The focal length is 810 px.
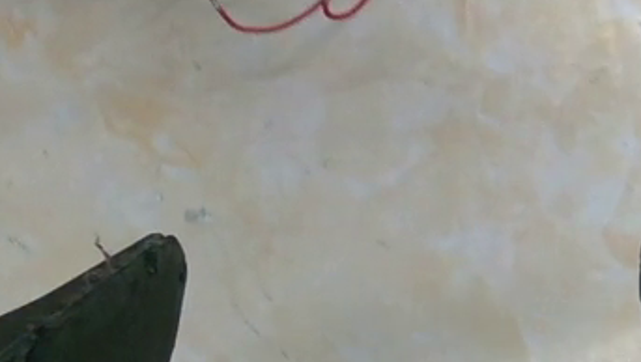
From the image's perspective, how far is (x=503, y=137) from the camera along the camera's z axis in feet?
0.798

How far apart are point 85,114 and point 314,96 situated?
0.077 m

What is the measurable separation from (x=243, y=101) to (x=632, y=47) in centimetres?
12.1

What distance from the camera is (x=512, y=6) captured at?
0.771 feet

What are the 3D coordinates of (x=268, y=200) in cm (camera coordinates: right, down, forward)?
(-1.6, 0.6, 26.4)

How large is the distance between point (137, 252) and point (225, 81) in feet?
0.426

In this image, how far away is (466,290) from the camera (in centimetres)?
25.6

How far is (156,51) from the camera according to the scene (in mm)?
262

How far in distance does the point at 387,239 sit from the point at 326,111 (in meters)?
0.045

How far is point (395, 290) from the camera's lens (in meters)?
0.261

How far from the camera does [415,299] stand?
0.260 meters

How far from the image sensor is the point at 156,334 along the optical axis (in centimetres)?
13.7

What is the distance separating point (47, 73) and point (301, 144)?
0.087m

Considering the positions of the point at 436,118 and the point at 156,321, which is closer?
the point at 156,321

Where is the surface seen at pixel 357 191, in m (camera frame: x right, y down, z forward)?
(0.012, 0.003, 0.257)

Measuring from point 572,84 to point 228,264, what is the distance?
12.4cm

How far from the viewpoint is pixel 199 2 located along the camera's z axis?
0.256 m

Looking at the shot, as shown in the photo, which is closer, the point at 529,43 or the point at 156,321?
the point at 156,321

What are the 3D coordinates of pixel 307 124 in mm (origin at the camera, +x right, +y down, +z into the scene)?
(-3, -18, 256)

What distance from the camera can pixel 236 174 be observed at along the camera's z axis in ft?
0.867
